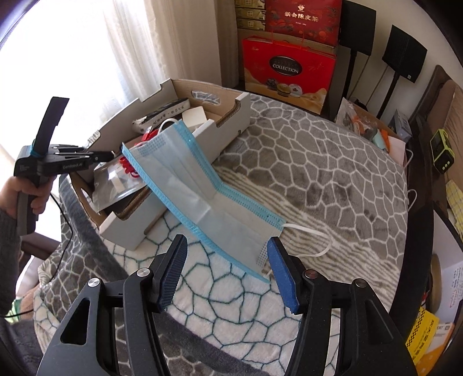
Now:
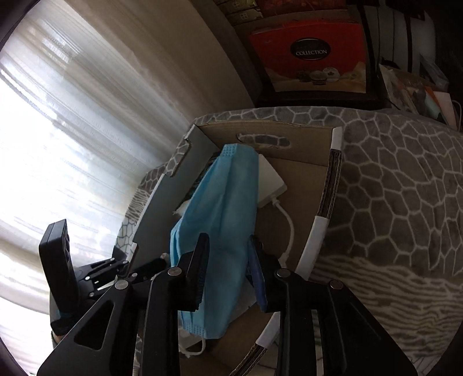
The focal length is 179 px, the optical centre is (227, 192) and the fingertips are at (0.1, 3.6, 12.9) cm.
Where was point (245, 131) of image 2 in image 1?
[197, 88]
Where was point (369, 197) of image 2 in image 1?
[262, 145]
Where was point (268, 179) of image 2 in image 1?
[198, 118]
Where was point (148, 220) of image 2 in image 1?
[115, 122]
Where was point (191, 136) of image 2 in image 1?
[164, 83]
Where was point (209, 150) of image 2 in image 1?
[171, 95]
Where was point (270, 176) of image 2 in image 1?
[200, 117]
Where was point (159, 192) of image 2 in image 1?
[130, 108]
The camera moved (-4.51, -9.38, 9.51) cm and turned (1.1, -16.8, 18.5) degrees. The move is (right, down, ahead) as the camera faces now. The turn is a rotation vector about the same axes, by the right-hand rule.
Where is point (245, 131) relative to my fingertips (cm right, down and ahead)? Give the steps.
Match in image 1: (197, 88)
Lens distortion: too large to triangulate
Estimated depth ≈ 19.2 cm
Right of the camera ≈ 2.0 cm
Down from the camera ≈ -6.8 cm
Offset = (right, down, depth) - fingertips = (2.0, -6.8, 19.2) - (0.1, 3.6, 12.9) = (1.9, -10.4, 6.3) cm
Would the fingertips close on that exact spot? no
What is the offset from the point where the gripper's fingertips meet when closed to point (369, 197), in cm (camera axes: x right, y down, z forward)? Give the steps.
Match in image 1: (262, 145)
Lens distortion: too large to triangulate
Estimated depth ≈ 13.8 cm
Right of the camera ≈ 14.3 cm
Down from the camera ≈ 0.6 cm
Offset = (right, down, depth) - fingertips = (14.3, 0.6, 13.8) - (0.1, 3.6, 12.9) = (14.2, -3.0, 0.9) cm
Would the fingertips close on that exact spot? no
